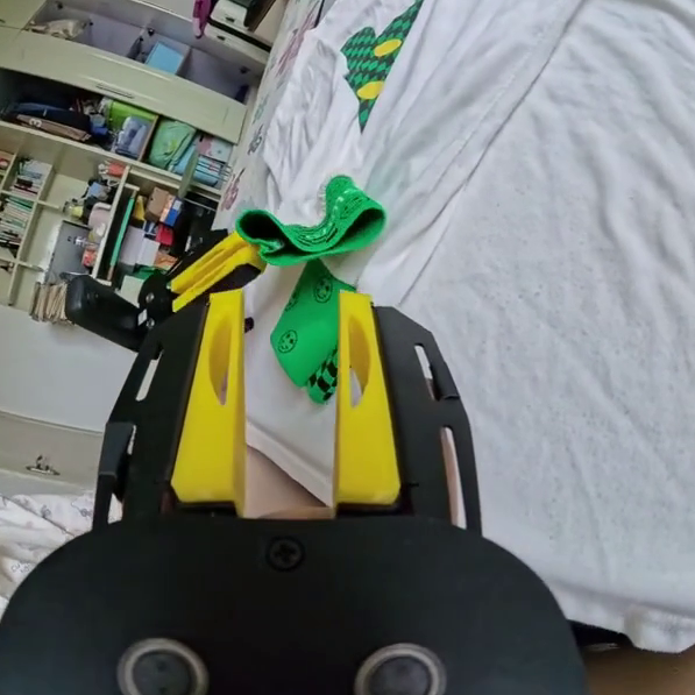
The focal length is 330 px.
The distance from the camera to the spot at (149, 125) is 6.5 feet.
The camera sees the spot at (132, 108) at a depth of 6.0 feet.
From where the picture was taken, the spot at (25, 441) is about 5.7 feet away.
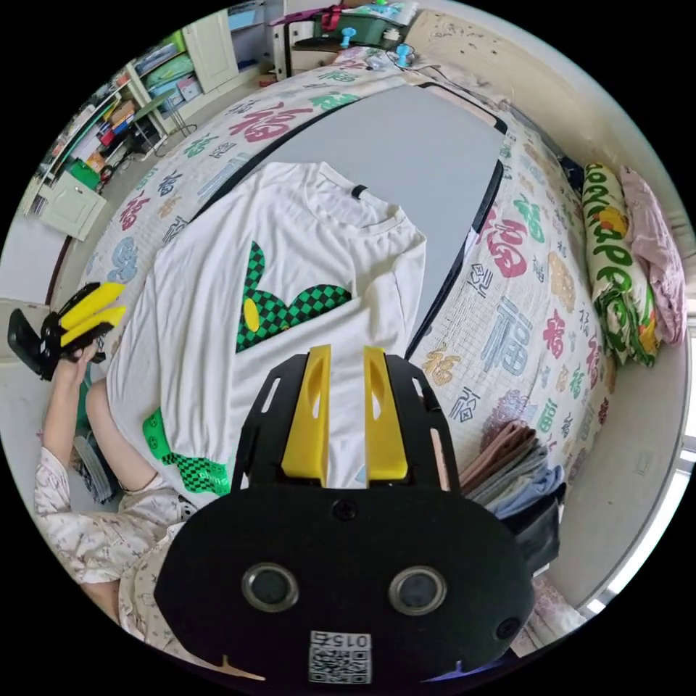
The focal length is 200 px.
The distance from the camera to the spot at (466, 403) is 1.3 feet.
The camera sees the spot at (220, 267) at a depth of 1.1 feet.
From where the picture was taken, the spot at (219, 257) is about 1.1 feet away.
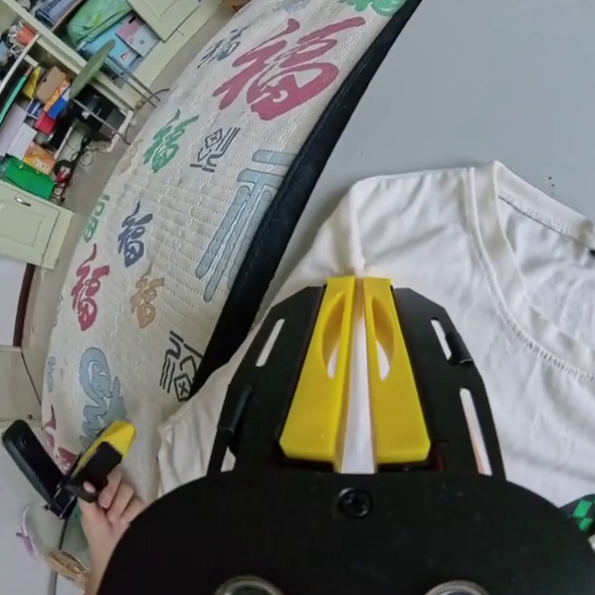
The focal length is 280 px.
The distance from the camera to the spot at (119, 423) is 1.2 feet.
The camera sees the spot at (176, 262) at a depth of 1.1 feet.
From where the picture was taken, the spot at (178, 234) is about 1.2 feet away.
